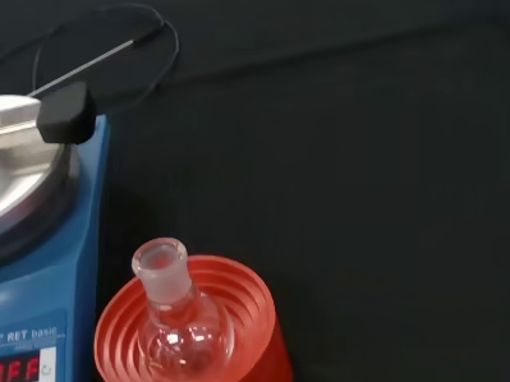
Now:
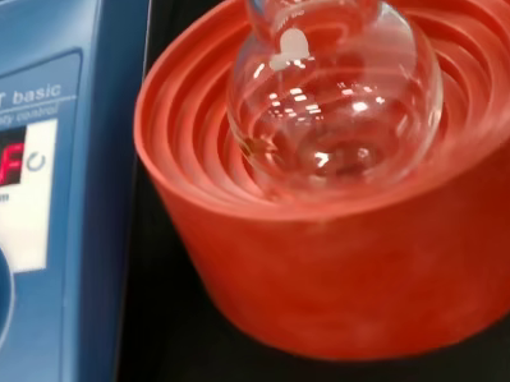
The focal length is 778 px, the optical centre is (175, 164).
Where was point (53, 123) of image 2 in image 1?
[53, 349]
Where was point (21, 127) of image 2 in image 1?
[37, 350]
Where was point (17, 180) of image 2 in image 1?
[37, 379]
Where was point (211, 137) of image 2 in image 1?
[130, 353]
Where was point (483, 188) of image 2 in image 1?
out of view
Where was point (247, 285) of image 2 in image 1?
out of view
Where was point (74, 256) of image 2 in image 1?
out of view
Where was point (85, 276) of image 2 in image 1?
out of view
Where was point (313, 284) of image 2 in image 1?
out of view
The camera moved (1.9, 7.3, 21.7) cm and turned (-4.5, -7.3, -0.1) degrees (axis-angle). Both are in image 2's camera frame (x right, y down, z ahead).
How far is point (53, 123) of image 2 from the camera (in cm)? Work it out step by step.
Same point in image 1: (53, 349)
Lens distortion: small
With the camera's turn undone = (53, 349) rotated by (4.5, 7.3, 0.1) degrees = (154, 284)
Parallax in y = 284 - 123 = 161 px
Pixels from centre = 284 - 164 = 120 px
Depth = (focal length * move down - pixels from centre * move ahead) / parallax = (778 * 7.3 - 120 * 21.7) / 161 = (5679.4 - 2604) / 161 = 3075.4 / 161 = 19.1 cm
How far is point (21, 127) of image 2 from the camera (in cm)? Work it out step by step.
Same point in image 1: (37, 350)
Lens distortion: small
With the camera's turn undone = (37, 350) rotated by (4.5, 7.3, 0.1) degrees = (139, 284)
Parallax in y = 284 - 127 = 157 px
Pixels from centre = 284 - 164 = 120 px
Depth = (focal length * move down - pixels from centre * move ahead) / parallax = (778 * 7.3 - 120 * 21.7) / 157 = (5679.4 - 2604) / 157 = 3075.4 / 157 = 19.6 cm
